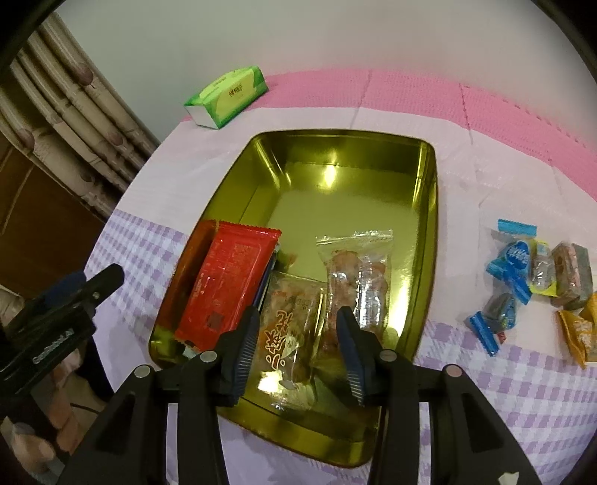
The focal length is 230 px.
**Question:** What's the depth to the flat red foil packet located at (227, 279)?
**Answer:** Approximately 6.6 inches

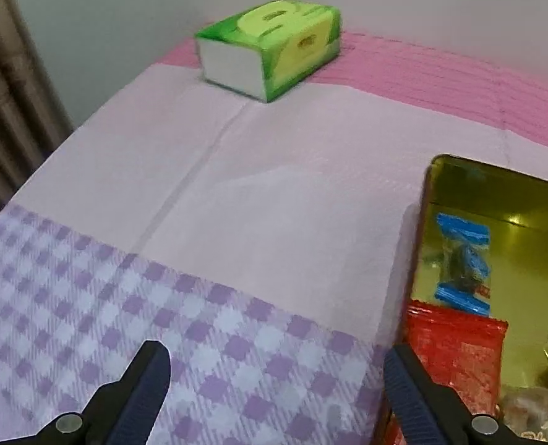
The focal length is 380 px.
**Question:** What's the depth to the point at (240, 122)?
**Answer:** Approximately 13.2 inches

